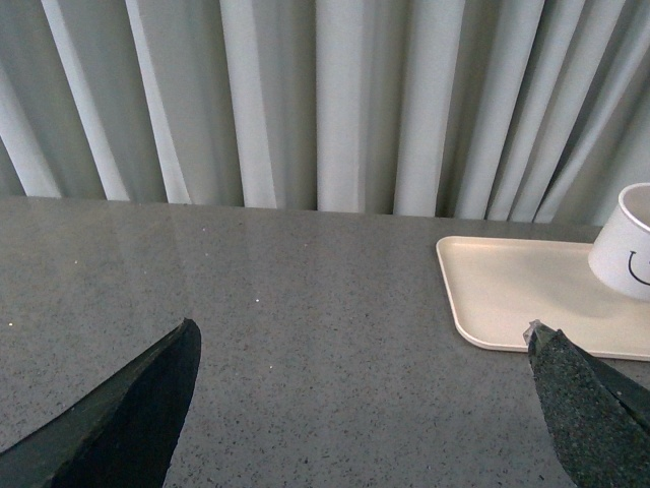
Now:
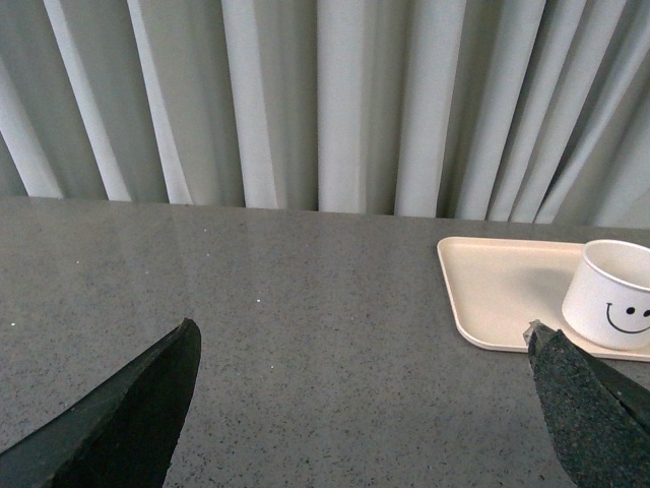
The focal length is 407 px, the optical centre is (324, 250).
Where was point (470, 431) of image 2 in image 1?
[470, 431]
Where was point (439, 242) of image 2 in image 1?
[438, 241]
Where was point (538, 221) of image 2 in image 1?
[538, 220]
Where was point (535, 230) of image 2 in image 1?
[535, 229]
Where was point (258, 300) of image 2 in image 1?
[257, 300]
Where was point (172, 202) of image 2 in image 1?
[170, 202]
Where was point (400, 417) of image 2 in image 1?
[399, 417]
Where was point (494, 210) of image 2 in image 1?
[493, 210]
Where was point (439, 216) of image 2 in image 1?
[438, 215]
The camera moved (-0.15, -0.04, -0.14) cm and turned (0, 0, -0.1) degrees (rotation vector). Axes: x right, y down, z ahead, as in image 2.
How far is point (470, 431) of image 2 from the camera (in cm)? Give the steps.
In image 1: (470, 431)
Lens distortion: small
Without the rotation = (470, 431) rotated by (0, 0, 0.1) degrees = (470, 431)
Parallax in x = 470 - 470 = 0 px, too small to triangulate
Depth: about 34.3 cm
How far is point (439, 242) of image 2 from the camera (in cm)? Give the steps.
In image 1: (438, 241)
Lens distortion: small
Without the rotation = (438, 241) rotated by (0, 0, 0.1) degrees = (438, 241)
Parallax in x = 438 - 439 = -1 px, too small to triangulate
Depth: about 60.3 cm
